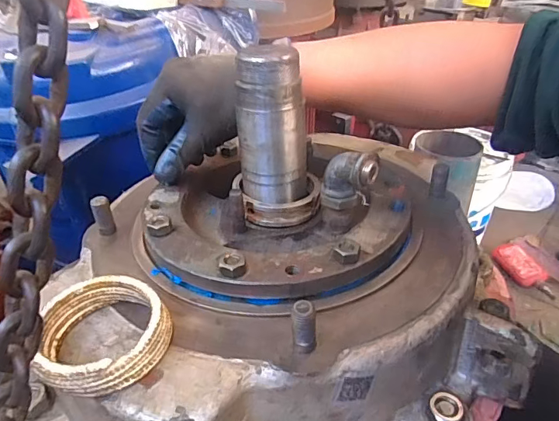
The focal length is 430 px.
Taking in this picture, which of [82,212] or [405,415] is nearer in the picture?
[405,415]

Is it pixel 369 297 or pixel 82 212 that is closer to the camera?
pixel 369 297

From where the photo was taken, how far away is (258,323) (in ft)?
1.001

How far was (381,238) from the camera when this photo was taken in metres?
0.346

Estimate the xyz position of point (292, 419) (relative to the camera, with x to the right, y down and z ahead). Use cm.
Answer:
(0.9, 13.9, 29.1)

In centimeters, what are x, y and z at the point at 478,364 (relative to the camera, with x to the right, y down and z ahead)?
(15.6, 12.1, 34.0)

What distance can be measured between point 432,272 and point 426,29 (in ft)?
0.738

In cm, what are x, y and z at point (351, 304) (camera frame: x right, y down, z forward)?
(5.3, 6.8, 31.6)

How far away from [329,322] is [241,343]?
63 millimetres

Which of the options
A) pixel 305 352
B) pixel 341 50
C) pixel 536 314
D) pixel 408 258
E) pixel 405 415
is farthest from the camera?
pixel 536 314

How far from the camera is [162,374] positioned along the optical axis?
0.275 metres

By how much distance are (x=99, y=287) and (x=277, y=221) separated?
153 millimetres

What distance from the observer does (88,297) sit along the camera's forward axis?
317 millimetres

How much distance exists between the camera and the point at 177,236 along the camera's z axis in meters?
0.362

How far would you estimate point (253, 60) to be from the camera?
324 millimetres

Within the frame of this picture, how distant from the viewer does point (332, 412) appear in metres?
0.292

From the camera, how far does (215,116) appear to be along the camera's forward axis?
0.396m

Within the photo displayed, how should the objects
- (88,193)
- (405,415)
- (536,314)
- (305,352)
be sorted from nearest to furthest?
(305,352), (405,415), (88,193), (536,314)

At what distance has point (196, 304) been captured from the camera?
32.2cm

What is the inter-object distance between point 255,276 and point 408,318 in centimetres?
11.3

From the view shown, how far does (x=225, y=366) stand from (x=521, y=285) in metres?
1.176

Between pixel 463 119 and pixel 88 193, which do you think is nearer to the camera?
pixel 463 119

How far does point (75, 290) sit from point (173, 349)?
0.282 ft
